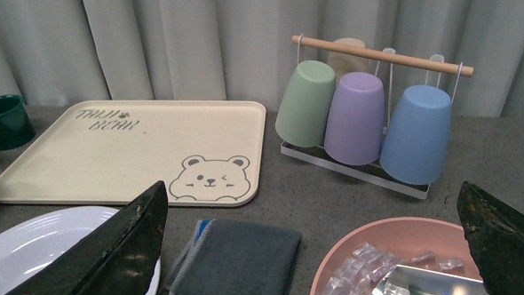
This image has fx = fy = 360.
**jaws right of the plate at (x=24, y=249)? Return a boolean.**
True

**As the image shows it, is the plate at (x=24, y=249) left or right of the dish rack at (x=371, y=173)?**
left

**Is a 20 inches forward movement of the gripper going to undershoot the dish rack at (x=371, y=173) with the fingertips? Return a boolean.**
False

